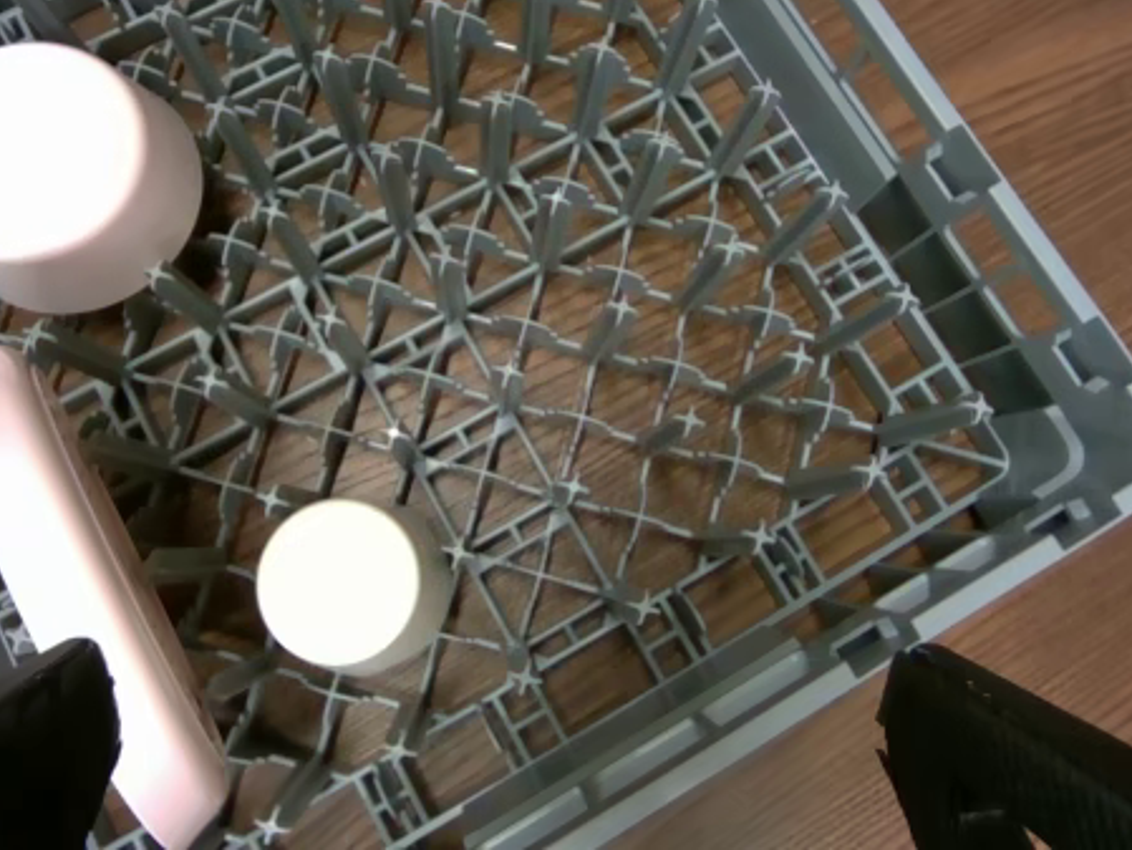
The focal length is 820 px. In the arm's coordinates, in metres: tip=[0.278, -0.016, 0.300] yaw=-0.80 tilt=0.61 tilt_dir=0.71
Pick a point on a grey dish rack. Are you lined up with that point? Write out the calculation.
Grey dish rack: at (634, 369)
Spot straight below the gripper: (474, 578)
Error right in the picture ≈ 0.078 m
Error up in the picture ≈ 0.102 m
Picture right, in the arm's axes = (cos(yaw), sin(yaw)) = (cos(-0.80), sin(-0.80)) = (0.697, -0.717)
Picture up, in the arm's axes = (-sin(yaw), cos(yaw)) = (0.717, 0.697)
Move = error right × picture right + error up × picture up = 0.078 × (0.697, -0.717) + 0.102 × (0.717, 0.697) = (0.128, 0.015) m
New position = tip + move = (0.278, -0.016) + (0.128, 0.015) = (0.406, -0.001) m
Distance to move = √(0.128² + 0.015²) = 0.129 m
Lined up (within 0.02 m)? 0.129 ≥ 0.02, so no
